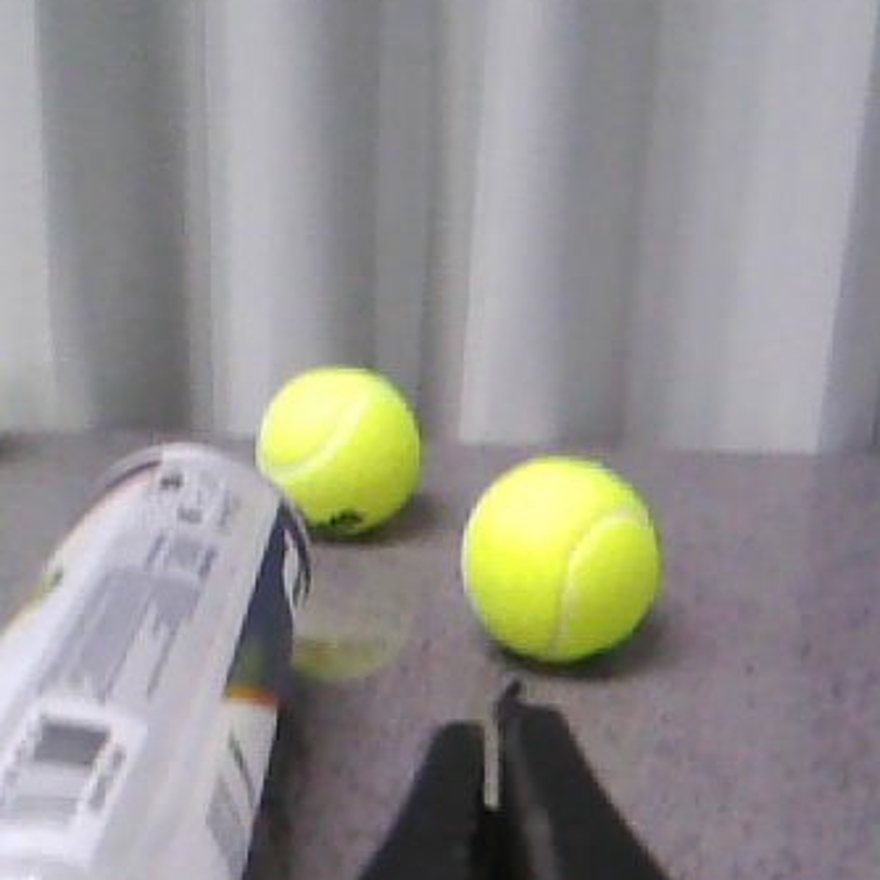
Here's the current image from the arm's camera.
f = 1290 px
**The ball seen at (557, 541): how wide (cm)?**
Maybe 6.6 cm.

